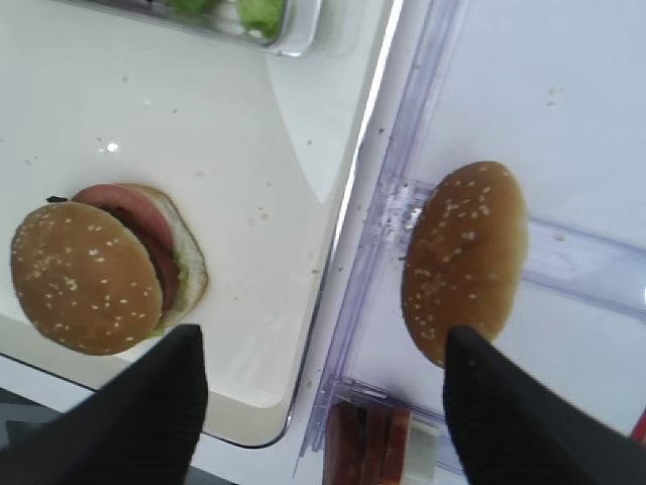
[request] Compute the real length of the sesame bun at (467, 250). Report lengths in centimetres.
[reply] 8.4 cm
